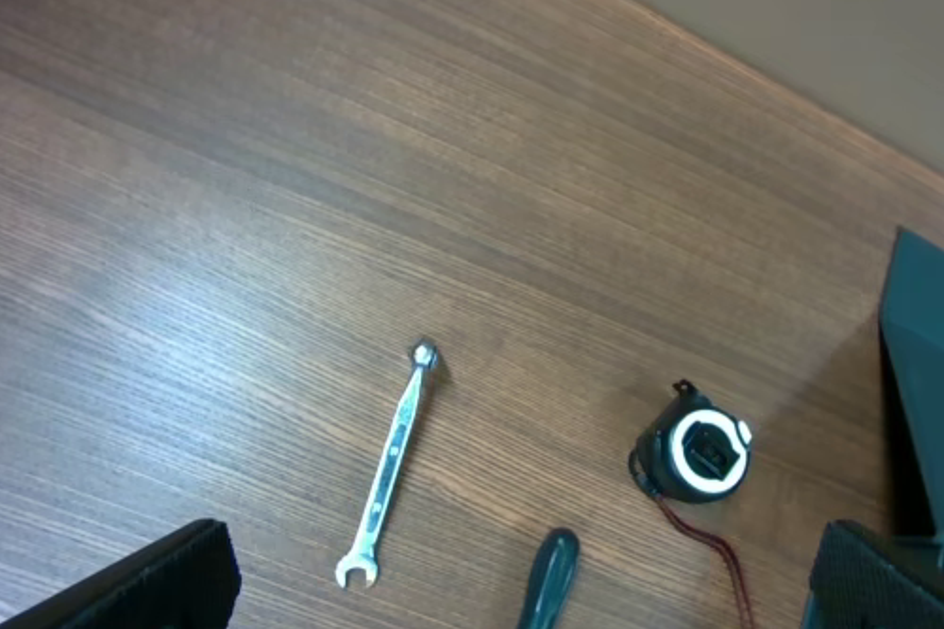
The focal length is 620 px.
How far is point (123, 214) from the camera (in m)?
0.327
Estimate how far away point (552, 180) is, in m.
0.395
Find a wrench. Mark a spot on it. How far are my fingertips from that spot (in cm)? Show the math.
Where the fingertips would meet: pixel (522, 549), depth ≈ 9.5 cm
Wrench: pixel (359, 560), depth ≈ 30.3 cm
Ahead = object depth - fingertip depth = 30.3 - 9.5 = 20.8 cm
Right of the fingertips ≈ -8.3 cm
Down from the fingertips ≈ 7.9 cm
Total distance = √(ahead² + right² + down²) = √(20.8² + (-8.3)² + 7.9²) = 23.7 cm
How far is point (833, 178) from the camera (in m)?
0.453
